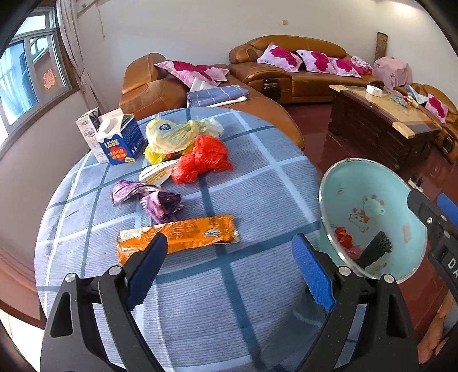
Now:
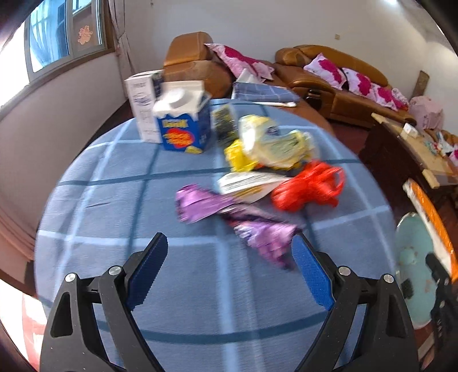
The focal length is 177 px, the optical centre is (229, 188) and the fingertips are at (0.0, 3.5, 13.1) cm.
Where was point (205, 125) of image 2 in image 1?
[135, 138]
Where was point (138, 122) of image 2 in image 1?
[92, 150]
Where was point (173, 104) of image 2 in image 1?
[105, 131]
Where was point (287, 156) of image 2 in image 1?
[181, 142]
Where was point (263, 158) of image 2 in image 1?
[165, 149]
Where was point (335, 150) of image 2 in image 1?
[246, 124]
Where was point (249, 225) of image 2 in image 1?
[144, 198]
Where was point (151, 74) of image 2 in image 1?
[90, 113]
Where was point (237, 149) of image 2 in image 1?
[148, 148]
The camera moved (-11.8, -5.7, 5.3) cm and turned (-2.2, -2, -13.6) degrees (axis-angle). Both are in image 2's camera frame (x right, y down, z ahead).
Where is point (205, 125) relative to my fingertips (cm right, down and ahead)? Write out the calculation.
Same point in image 1: (135, 138)
Lens distortion: too large to triangulate
Estimated depth ~ 27.4 cm
Right of the camera ~ -3.8 cm
Down from the camera ~ -10.2 cm
Offset = (right, down, depth) - fingertips = (-3.8, -10.2, 27.4) - (0.0, 3.5, 13.1) = (-3.8, -13.7, 14.3) cm
Is that point where the fingertips would close? no
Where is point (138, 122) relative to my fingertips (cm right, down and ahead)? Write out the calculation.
Same point in image 1: (92, 150)
Lens distortion: too large to triangulate
Estimated depth ~ 27.0 cm
Right of the camera ~ -16.1 cm
Down from the camera ~ -11.8 cm
Offset = (right, down, depth) - fingertips = (-16.1, -11.8, 27.0) - (0.0, 3.5, 13.1) = (-16.1, -15.3, 13.9) cm
Is that point where the fingertips would close? no
